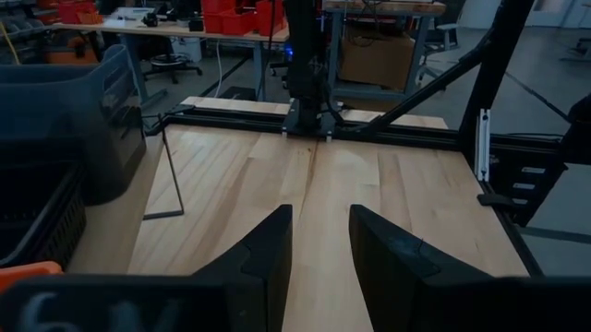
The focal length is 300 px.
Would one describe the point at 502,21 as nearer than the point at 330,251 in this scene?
No

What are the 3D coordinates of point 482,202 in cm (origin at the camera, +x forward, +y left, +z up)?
(54.5, -34.0, -6.1)

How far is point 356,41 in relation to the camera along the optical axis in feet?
7.636

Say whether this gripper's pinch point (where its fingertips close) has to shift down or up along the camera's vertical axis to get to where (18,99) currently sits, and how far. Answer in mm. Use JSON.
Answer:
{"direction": "up", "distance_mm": 73}

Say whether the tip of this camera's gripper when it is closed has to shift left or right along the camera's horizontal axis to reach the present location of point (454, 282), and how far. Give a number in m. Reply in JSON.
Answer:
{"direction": "right", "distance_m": 0.020}

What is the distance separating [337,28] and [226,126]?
5.917ft

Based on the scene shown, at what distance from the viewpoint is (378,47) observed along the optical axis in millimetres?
2339

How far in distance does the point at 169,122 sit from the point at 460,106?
322.3cm

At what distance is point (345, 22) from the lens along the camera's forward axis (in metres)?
2.485

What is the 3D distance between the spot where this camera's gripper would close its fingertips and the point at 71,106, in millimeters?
242

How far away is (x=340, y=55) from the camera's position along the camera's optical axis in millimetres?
2415

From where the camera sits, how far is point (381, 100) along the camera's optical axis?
2.465 metres

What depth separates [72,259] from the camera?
9.63 inches

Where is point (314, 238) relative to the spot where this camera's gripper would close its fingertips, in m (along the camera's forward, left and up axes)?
(0.361, -0.016, -0.090)

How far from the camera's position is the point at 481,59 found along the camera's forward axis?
594mm

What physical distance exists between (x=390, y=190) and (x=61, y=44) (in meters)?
3.889

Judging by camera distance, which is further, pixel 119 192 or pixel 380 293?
pixel 119 192

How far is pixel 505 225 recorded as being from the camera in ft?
1.645

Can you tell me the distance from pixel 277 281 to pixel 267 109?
0.812 metres

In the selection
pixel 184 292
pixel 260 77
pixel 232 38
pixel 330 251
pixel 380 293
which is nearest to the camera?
pixel 184 292

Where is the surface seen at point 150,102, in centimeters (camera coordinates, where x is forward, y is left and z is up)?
(276.1, 136.1, 61.7)

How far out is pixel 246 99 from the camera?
7.711ft

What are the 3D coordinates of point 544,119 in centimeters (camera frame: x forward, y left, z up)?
(287.4, -239.9, 48.5)

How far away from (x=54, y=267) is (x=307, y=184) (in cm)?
45.3

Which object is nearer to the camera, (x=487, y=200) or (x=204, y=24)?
(x=487, y=200)

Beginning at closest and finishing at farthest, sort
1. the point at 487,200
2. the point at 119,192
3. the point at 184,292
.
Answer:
the point at 184,292
the point at 119,192
the point at 487,200

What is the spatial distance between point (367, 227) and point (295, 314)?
1.071 feet
